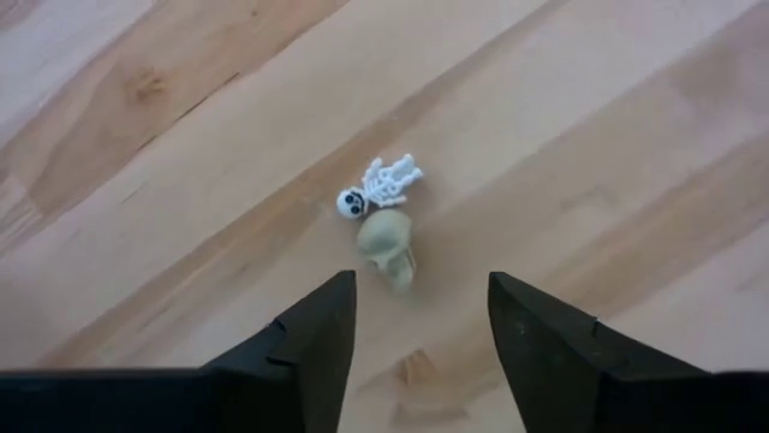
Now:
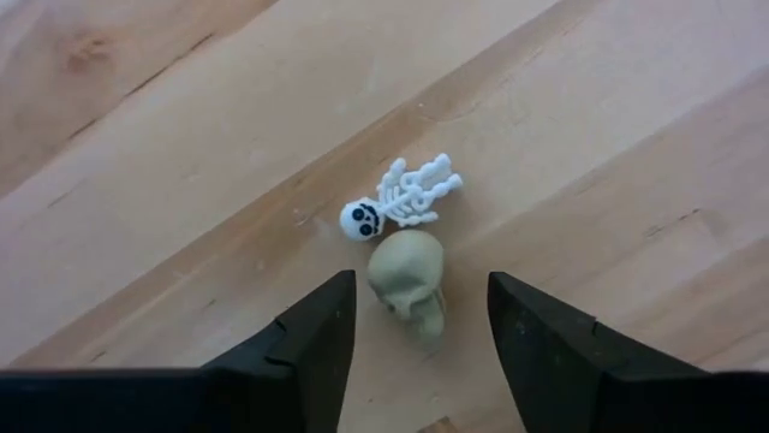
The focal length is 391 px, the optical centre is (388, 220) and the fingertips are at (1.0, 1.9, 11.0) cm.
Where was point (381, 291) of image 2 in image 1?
[367, 253]
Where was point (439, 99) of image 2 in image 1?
[407, 112]
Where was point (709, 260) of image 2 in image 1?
[608, 223]
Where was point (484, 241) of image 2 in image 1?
[442, 214]
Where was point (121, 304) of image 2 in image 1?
[175, 273]
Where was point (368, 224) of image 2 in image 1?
[356, 206]
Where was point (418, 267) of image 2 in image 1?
[393, 235]
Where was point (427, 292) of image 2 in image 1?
[400, 251]
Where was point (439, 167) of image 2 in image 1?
[405, 164]
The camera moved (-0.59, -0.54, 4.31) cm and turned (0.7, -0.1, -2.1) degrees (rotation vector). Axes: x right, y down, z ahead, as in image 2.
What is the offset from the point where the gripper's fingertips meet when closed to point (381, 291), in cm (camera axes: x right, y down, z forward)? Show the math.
Match in image 1: (367, 253)
Lens distortion: small
With the camera's turn undone = (367, 253) rotated by (-0.7, 0.1, 2.1) degrees = (366, 257)
Shift in y = 257 - 291 = -34 px
Pixels from centre = 257 - 220 = 37 px
Depth = (focal length × move down - pixels from centre × move ahead) / shift = (391 × (-0.54) - 37 × 4.31) / (-34) = (-211.14 - 159.47) / (-34) = -370.61 / (-34) = 10.9 cm
Right of the camera = (x - centre x) × depth / focal length = (381 - 388) × 10.9 / 391 = -0.2 cm
Down from the camera = (y - centre y) × depth / focal length = (291 - 220) × 10.9 / 391 = 2.0 cm
From the fingertips = (right, down, depth) - fingertips = (-0.2, 2.0, 10.9) - (1.0, 1.9, 11.0) = (-1.2, 0.1, -0.1) cm
If I closed now, would that point be between the fingertips? yes
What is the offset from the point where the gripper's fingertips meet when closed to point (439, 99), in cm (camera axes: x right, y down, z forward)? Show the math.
Match in image 1: (407, 112)
Lens distortion: small
With the camera's turn undone = (407, 112) rotated by (-0.7, 0.1, 2.1) degrees = (411, 118)
Shift in x = 411 - 439 = -28 px
Pixels from centre = 411 - 388 = 23 px
Depth = (focal length × move right - pixels from centre × move ahead) / shift = (391 × (-0.59) - 23 × 4.31) / (-28) = (-230.69 - 99.13) / (-28) = -329.82 / (-28) = 11.8 cm
Right of the camera = (x - centre x) × depth / focal length = (439 - 388) × 11.8 / 391 = 1.5 cm
Down from the camera = (y - centre y) × depth / focal length = (99 - 220) × 11.8 / 391 = -3.7 cm
From the fingertips = (right, down, depth) - fingertips = (1.5, -3.7, 11.8) - (1.0, 1.9, 11.0) = (0.5, -5.6, 0.8) cm
If I closed now, would that point be between the fingertips? no
